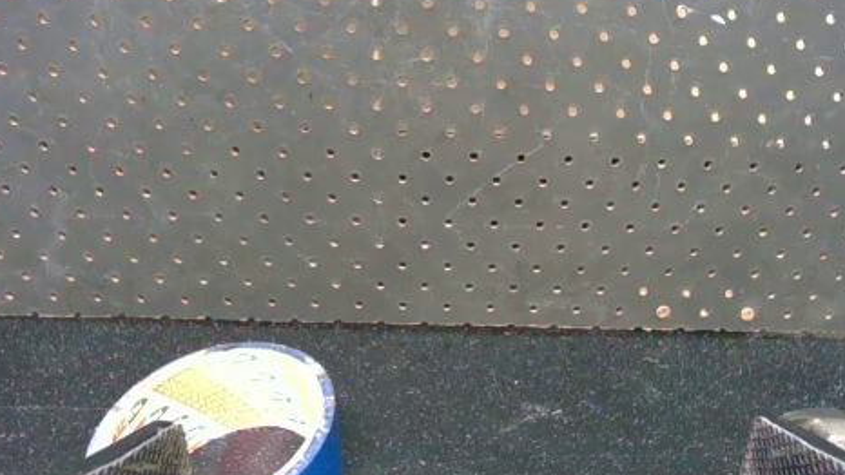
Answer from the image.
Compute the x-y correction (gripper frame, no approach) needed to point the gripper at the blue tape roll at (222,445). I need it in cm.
The gripper should go 11.8 centimeters to the left and 14.0 centimeters down.

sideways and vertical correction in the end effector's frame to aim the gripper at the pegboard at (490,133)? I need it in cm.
The alignment correction needed for the pegboard at (490,133) in the gripper's frame is 0.7 centimeters to the right and 2.2 centimeters down.

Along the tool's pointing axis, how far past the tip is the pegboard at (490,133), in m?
0.232 meters from the fingertips.

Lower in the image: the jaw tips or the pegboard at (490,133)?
In the image, the jaw tips appear lower than the pegboard at (490,133).

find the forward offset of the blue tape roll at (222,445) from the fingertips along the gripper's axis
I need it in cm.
Looks like 12.5 centimeters.

